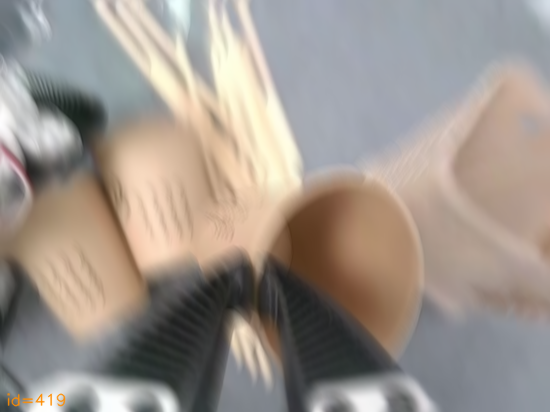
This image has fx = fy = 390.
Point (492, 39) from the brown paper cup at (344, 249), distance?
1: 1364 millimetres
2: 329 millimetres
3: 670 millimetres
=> 2
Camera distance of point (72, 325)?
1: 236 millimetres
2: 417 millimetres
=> 1
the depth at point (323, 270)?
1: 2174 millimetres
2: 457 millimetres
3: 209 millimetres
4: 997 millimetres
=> 3
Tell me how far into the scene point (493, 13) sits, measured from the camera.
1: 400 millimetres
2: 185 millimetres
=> 1
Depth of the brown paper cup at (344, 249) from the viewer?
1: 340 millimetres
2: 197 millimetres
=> 2
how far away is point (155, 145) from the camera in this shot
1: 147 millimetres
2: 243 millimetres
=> 2
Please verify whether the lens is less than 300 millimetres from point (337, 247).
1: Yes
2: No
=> 1
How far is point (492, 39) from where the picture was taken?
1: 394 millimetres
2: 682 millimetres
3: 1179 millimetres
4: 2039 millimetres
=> 1
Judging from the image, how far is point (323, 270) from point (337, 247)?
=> 17 millimetres
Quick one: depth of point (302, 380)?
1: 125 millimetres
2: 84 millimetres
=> 2
